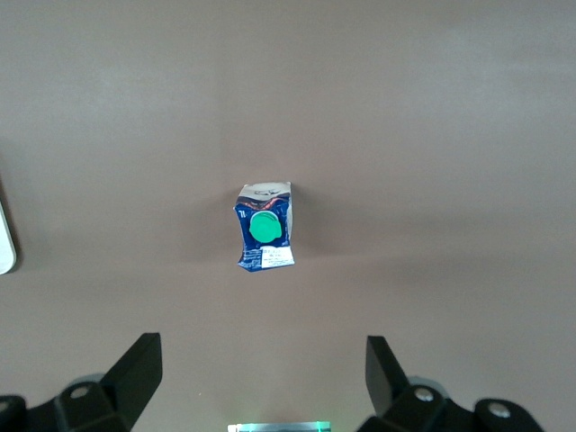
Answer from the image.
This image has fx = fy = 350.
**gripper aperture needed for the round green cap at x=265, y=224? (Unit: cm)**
3.5

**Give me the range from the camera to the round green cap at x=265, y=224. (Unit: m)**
0.376

